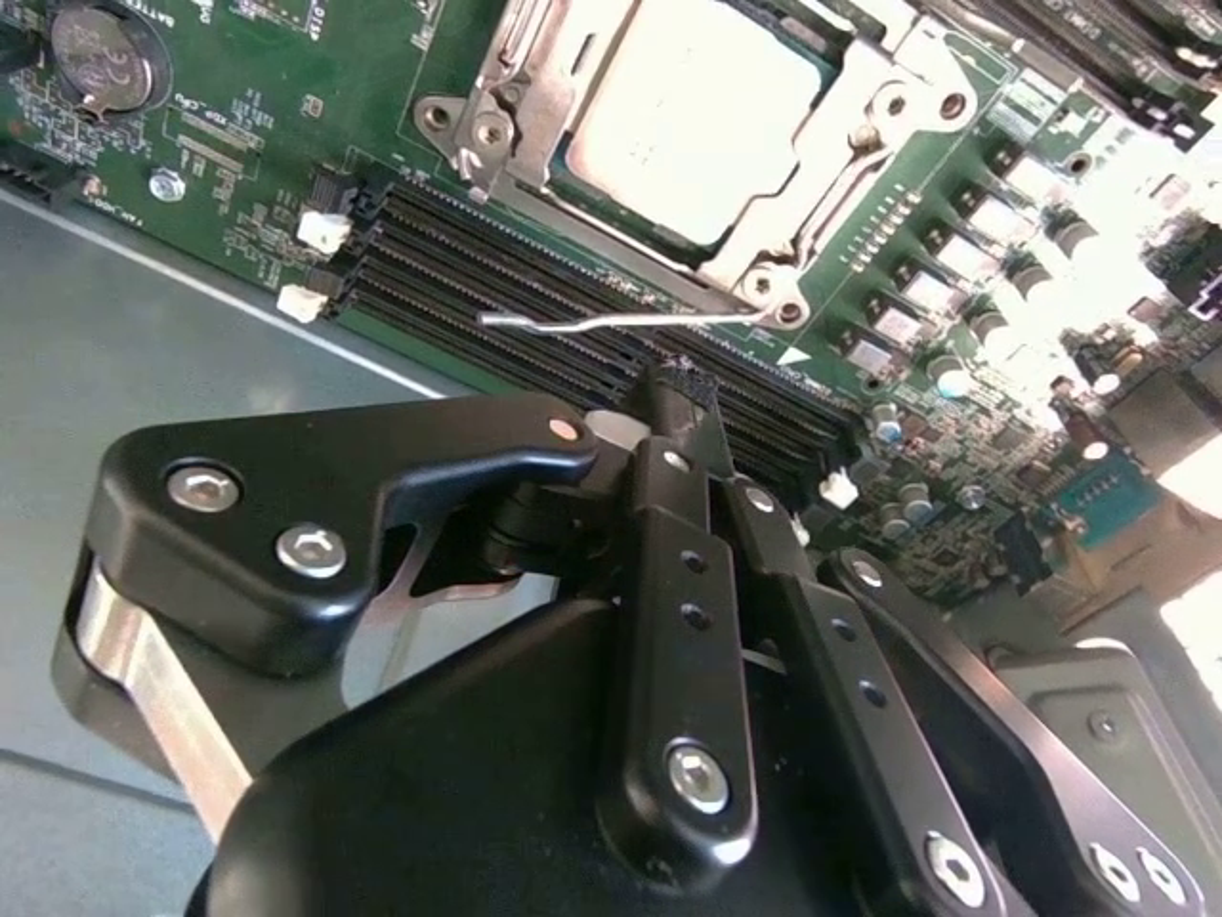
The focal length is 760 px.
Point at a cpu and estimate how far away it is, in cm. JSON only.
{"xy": [697, 115], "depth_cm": 15.3}
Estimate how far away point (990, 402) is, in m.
0.200
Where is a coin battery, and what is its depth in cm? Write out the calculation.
Pixel: (98, 54)
Opposite edges: (53, 71), (163, 44)
Span in the image = √((163 − 53)² + (71 − 44)²) = 113 px
True span ≈ 2.4 cm
Distance from the camera = focal length × true span / span in the image = 760 × 2.4 / 113 = 16.1 cm
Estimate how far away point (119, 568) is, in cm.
7.1
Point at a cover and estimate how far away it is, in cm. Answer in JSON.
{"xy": [842, 163], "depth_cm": 15.8}
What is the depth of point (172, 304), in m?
0.180
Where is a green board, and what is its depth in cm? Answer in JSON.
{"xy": [231, 170], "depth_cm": 17.6}
